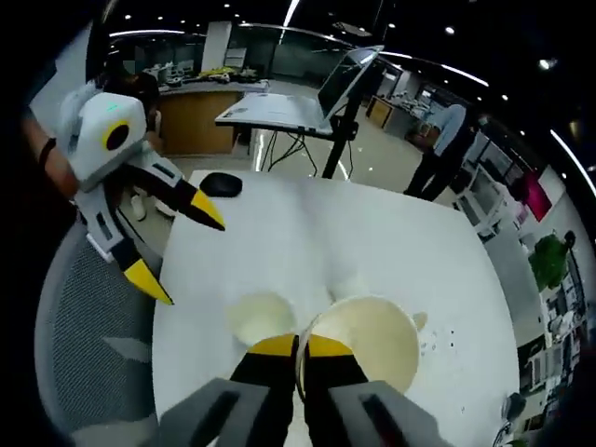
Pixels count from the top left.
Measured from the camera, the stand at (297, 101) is 52 centimetres away.
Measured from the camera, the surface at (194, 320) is 25 centimetres away.
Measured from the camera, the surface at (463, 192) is 134 centimetres away.
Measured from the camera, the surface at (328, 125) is 40 centimetres away.
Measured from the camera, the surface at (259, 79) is 140 centimetres away.
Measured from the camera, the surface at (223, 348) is 23 centimetres away.
